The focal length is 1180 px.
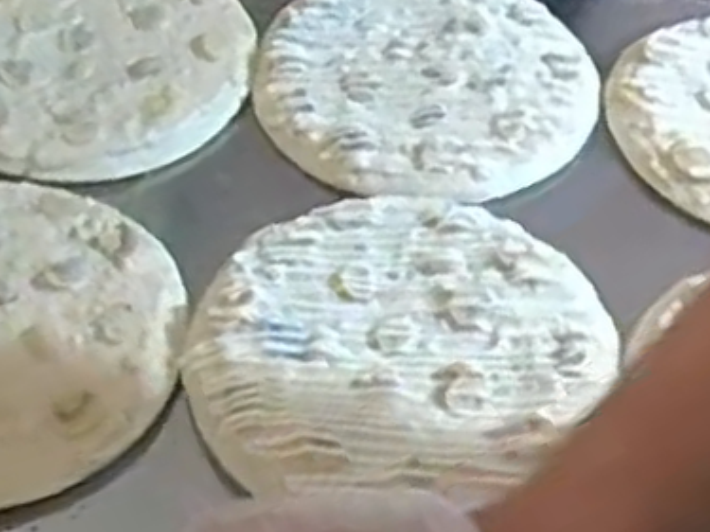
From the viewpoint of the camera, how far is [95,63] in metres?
0.684

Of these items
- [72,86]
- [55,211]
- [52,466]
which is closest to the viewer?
[52,466]

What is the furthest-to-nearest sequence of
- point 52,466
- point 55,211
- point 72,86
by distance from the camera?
point 72,86 → point 55,211 → point 52,466

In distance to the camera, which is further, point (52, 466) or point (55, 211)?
point (55, 211)

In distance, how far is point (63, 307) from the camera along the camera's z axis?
1.869 feet

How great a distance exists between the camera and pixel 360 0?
0.733 m

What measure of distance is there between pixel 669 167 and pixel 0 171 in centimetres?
36.7

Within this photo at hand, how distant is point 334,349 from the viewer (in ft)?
1.808

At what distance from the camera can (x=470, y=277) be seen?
0.583 meters

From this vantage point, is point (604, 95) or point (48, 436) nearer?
point (48, 436)

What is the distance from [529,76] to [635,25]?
149 millimetres

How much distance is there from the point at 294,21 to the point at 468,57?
108mm

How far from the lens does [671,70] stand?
710 millimetres

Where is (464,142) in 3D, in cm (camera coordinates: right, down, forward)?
(6.0, -6.8, 65.6)

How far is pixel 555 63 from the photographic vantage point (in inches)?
27.99

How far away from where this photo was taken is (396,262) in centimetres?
59.2

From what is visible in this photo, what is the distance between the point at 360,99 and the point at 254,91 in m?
0.062

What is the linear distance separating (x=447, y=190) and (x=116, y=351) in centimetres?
20.0

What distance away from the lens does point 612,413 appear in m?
0.316

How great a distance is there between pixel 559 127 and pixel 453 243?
0.389 ft

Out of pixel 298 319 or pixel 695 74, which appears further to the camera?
pixel 695 74

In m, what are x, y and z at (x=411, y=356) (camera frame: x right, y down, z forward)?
(0.026, 0.043, 0.557)

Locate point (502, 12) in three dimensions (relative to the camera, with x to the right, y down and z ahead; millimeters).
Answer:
(90, -156, 736)
